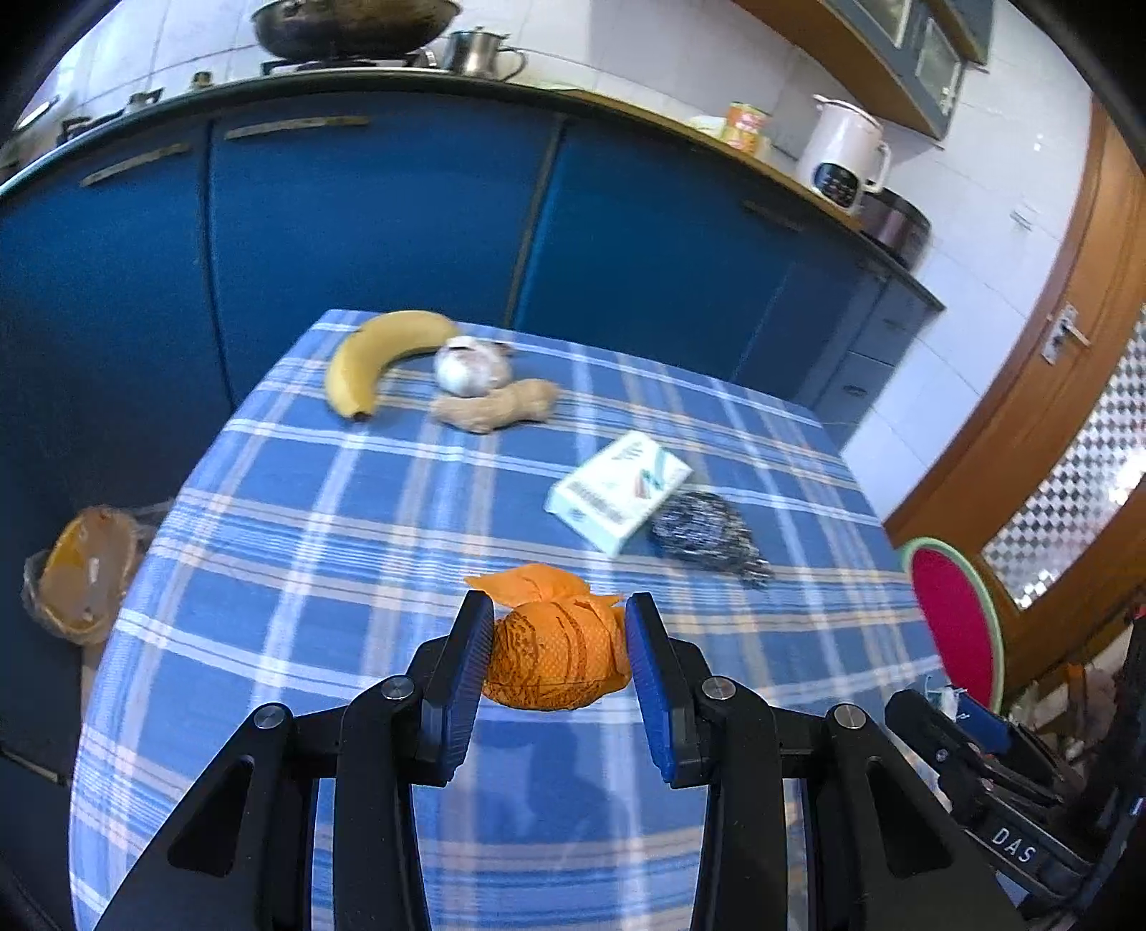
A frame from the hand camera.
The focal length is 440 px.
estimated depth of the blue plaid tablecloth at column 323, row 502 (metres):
0.219
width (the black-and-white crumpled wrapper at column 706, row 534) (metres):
0.041
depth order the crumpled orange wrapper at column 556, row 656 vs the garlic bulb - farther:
garlic bulb
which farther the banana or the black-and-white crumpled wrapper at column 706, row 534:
banana
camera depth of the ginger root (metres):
0.288
